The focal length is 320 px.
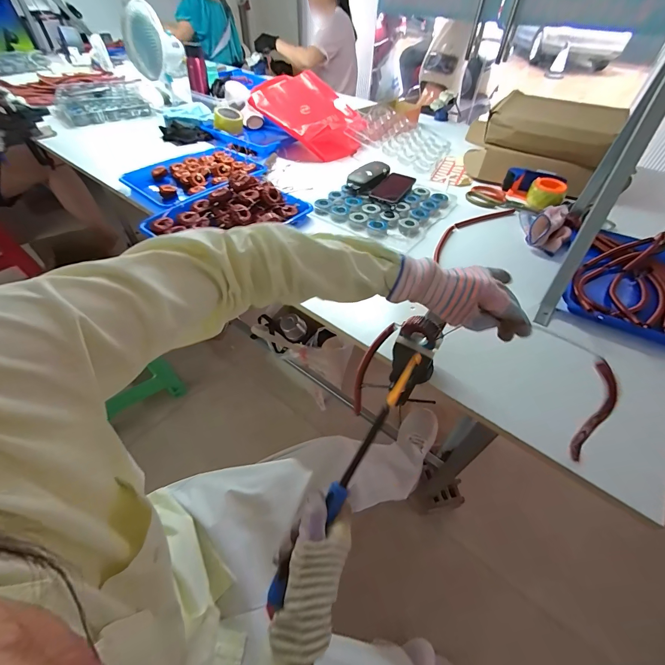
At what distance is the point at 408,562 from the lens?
975mm

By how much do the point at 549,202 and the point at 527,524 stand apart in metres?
0.915

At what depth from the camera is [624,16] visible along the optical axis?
5.359 feet

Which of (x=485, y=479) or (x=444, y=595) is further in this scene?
(x=485, y=479)

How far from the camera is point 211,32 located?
6.699 ft

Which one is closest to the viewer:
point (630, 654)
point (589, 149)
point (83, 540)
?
point (83, 540)

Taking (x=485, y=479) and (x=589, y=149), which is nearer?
(x=589, y=149)

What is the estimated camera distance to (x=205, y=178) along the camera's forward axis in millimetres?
859

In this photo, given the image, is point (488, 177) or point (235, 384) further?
point (235, 384)

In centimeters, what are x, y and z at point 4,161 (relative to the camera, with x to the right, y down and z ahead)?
(-111.2, -58.0, 108.1)

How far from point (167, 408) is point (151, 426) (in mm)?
82

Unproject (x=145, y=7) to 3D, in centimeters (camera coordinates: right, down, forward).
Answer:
(-63.3, -110.1, 108.0)

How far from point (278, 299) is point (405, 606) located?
1.051 meters

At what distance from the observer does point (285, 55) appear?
165.2cm

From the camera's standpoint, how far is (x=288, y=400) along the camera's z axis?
4.125 feet

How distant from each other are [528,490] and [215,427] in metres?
1.100

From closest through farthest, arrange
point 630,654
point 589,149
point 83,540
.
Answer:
point 83,540, point 589,149, point 630,654

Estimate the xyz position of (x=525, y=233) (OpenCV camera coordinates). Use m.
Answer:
(0.453, -0.233, 0.747)

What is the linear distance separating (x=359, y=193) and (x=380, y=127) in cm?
36.9

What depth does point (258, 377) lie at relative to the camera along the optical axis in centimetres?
129.4

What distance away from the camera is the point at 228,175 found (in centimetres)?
87.9

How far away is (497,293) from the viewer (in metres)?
0.342

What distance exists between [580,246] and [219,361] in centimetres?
123.2
